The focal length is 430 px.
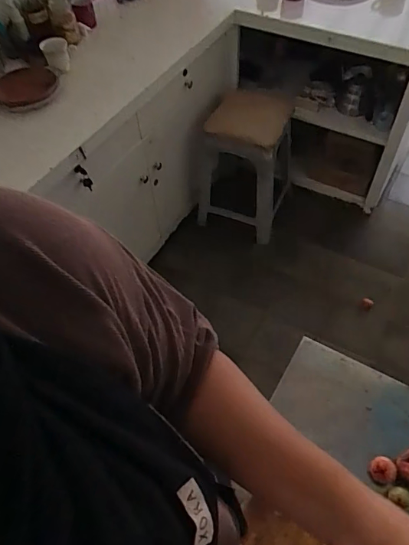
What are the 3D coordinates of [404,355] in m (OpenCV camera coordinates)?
(0.723, 0.300, 1.563)

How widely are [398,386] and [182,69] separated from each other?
1.195m

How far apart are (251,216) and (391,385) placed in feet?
3.930

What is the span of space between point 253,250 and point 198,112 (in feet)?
1.961

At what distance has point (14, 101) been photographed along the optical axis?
1219mm

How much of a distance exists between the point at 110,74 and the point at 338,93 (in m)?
0.891

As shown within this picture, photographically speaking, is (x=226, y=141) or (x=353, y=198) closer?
(x=226, y=141)

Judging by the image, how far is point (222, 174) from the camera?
6.104 feet

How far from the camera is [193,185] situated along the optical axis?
1880 mm

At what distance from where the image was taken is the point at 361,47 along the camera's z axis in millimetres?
1419

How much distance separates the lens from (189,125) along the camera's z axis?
1685mm

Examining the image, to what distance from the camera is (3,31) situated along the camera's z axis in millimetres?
1320

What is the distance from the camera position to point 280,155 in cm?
179.3

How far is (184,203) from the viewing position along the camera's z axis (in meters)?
1.857

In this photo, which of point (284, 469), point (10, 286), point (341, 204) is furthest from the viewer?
point (341, 204)

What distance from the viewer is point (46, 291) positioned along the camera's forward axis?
23.0 cm

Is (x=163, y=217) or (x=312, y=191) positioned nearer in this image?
(x=163, y=217)

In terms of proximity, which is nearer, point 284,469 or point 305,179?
point 284,469

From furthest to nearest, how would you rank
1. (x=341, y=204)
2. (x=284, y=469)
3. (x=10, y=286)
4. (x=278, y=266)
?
(x=341, y=204) → (x=278, y=266) → (x=284, y=469) → (x=10, y=286)

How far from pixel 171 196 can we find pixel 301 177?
0.662 meters

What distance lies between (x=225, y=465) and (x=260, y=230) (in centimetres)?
150.1

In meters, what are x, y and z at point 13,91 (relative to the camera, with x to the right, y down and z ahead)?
(-0.543, -0.514, 1.230)

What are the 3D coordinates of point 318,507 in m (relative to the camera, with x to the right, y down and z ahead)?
(0.093, 0.192, 0.353)
